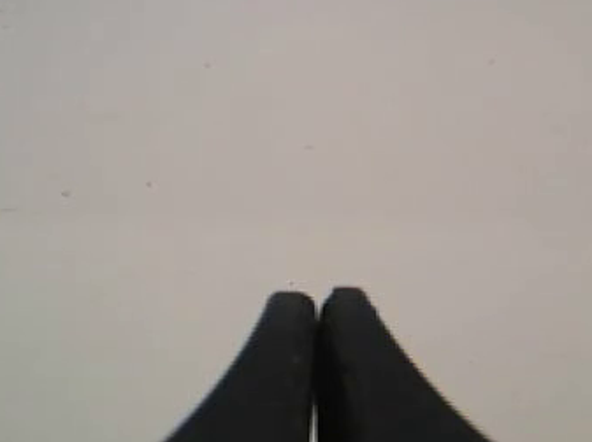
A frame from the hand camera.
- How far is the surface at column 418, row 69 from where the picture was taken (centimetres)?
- About 55.6 centimetres.
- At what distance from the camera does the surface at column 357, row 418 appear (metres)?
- About 0.084 metres.
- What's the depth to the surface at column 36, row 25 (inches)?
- About 24.4 inches.
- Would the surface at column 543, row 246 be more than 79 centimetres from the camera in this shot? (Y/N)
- N.
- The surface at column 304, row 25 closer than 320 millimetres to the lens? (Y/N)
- N.
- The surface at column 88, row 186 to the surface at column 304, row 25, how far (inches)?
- About 8.9 inches.
